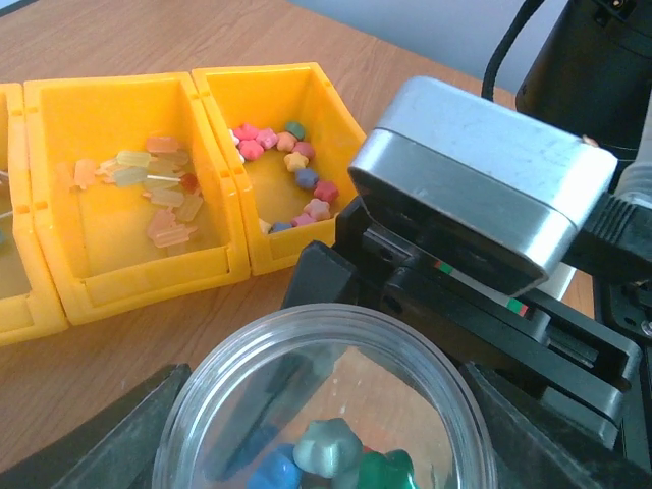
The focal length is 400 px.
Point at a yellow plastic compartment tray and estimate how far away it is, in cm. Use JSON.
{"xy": [79, 109], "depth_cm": 31.3}
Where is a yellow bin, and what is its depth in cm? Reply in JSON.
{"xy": [31, 306], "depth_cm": 23.6}
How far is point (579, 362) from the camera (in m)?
0.118
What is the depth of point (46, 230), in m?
0.229
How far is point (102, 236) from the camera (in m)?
0.318
